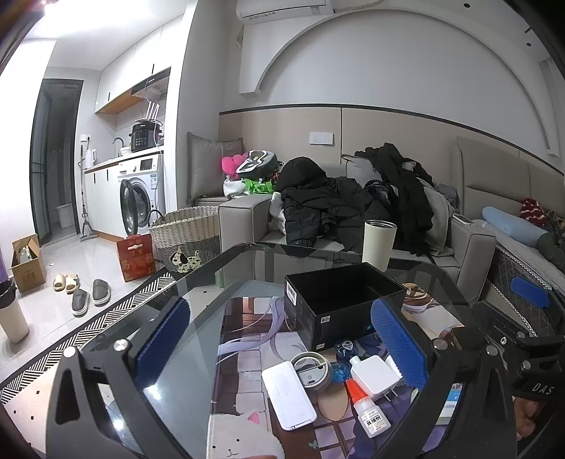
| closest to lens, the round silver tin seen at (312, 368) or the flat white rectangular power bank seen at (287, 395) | the flat white rectangular power bank |
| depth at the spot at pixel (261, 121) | 1.567 m |
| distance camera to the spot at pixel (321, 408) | 0.186 m |
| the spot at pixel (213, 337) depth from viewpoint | 0.302 m |
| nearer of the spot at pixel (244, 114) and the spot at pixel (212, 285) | the spot at pixel (212, 285) |
